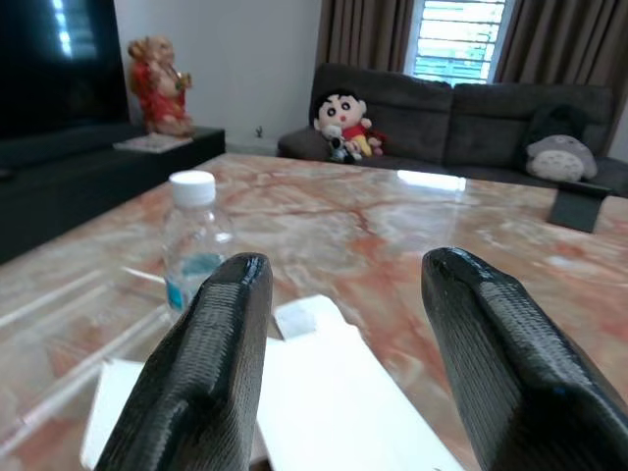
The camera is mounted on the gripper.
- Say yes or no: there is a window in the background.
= Yes
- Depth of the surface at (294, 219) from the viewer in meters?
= 0.57
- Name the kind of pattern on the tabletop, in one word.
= Marbled
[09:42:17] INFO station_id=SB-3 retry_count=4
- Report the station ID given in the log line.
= SB-3
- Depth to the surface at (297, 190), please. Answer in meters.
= 0.69
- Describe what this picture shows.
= Two black gripper fingers reach over a glossy stone-patterned table holding a clear bottle and white paper-like items, with a dark sofa and plush toys in the background.
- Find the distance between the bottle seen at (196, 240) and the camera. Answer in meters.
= 0.27
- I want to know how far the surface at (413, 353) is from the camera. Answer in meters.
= 0.32
